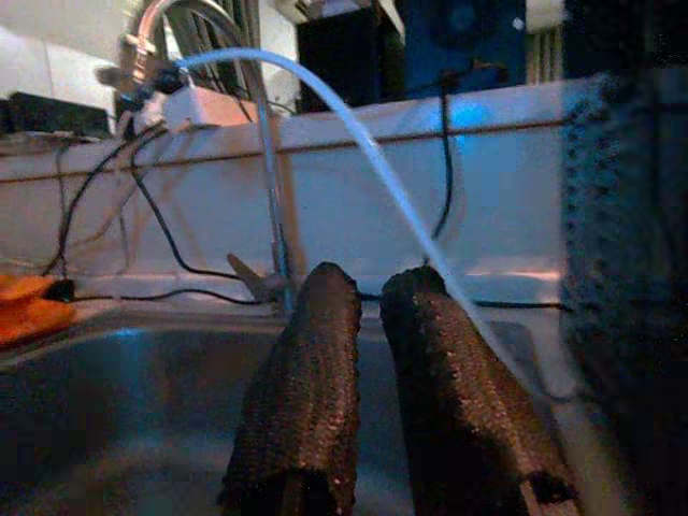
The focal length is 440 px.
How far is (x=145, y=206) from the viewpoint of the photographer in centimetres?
59.1

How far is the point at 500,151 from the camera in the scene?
16.99 inches

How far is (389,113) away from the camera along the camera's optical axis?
0.46 meters

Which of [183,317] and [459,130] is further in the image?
[183,317]

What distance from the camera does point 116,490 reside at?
0.48 metres

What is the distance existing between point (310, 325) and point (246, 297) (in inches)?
19.44

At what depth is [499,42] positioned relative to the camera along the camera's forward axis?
47.7 cm

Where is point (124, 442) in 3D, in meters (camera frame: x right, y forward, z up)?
(-0.266, 0.518, -0.229)

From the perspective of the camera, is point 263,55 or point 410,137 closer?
point 263,55

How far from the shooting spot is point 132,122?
2.167ft

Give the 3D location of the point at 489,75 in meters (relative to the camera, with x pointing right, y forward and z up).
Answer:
(0.161, 0.474, 0.196)

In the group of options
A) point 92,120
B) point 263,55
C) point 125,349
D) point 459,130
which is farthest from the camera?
point 92,120

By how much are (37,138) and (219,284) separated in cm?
34.4

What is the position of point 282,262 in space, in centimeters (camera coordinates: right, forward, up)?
(-7.4, 51.7, -1.1)

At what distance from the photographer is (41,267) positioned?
67.5 cm

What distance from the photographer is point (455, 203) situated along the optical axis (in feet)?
1.49

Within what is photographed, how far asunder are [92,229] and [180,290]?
0.17 m

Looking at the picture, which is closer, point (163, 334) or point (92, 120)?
point (163, 334)

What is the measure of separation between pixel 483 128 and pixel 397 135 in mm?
88

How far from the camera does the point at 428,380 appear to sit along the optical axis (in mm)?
67

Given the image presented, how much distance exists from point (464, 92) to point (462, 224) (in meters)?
0.15

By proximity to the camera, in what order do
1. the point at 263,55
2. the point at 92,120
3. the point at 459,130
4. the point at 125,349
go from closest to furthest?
the point at 263,55 → the point at 459,130 → the point at 125,349 → the point at 92,120
